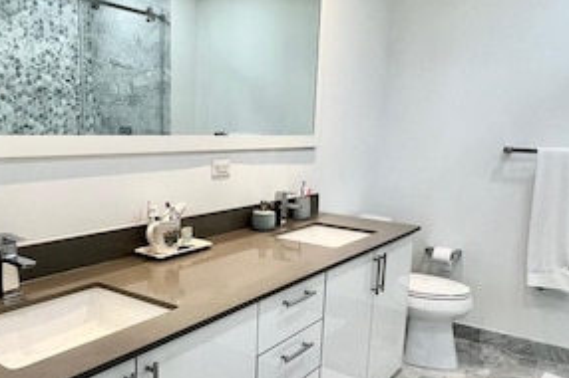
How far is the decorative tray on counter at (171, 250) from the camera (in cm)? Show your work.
Endpoints: (136, 255), (212, 243)
Physical span ≈ 28.1 cm
Apparent span = sqrt((212 - 136)^2 + (255 - 243)^2) = 77 px
Focal length ≈ 520 px
Distance = focal length * physical span / apparent span = 520 * 28.1 / 77 = 189.8 cm
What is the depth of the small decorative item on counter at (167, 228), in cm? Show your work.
Endpoints: (166, 201), (166, 254)
Physical span ≈ 19.1 cm
Apparent span = 254 - 201 = 53 px
Distance = focal length * physical span / apparent span = 520 * 19.1 / 53 = 187.4 cm
